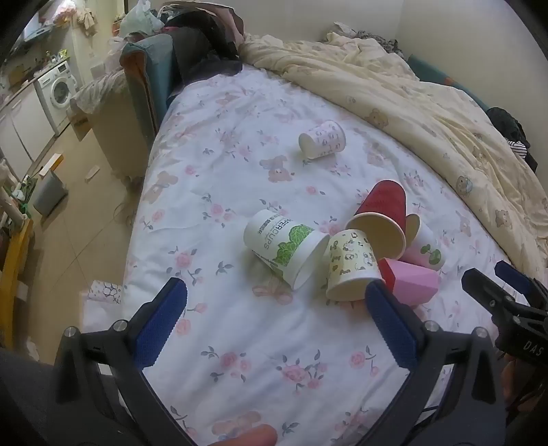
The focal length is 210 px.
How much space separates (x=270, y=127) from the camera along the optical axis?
0.43m

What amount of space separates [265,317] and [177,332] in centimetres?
9.9

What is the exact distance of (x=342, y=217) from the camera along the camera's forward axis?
31.6 cm

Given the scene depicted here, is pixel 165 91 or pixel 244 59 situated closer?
pixel 165 91

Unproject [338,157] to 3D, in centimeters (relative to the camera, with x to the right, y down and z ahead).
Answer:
(13.1, -13.0, 40.9)

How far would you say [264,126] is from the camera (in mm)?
425

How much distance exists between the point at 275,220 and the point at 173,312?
6.29 inches

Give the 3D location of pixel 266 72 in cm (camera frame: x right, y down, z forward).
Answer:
(-3.5, -57.5, 67.4)

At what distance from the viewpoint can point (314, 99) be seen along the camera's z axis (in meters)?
0.54

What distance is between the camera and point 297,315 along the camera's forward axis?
0.22 m

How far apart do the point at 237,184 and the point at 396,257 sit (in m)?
0.25

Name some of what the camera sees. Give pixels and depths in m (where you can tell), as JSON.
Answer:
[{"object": "yellow patterned cup", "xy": [351, 271], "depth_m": 0.204}, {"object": "red ribbed cup", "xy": [380, 216], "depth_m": 0.223}, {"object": "pink faceted cup", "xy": [416, 284], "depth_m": 0.203}, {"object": "small white patterned cup", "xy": [322, 139], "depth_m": 0.352}, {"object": "cream bear-print quilt", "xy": [428, 113]}, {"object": "grey bin", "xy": [50, 194]}]

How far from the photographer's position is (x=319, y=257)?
0.24m

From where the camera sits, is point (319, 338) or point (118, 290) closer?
point (319, 338)

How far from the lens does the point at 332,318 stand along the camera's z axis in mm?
228

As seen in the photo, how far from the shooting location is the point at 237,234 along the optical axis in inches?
10.81

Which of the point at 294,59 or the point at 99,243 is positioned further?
the point at 99,243

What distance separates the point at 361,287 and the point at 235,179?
0.24 metres
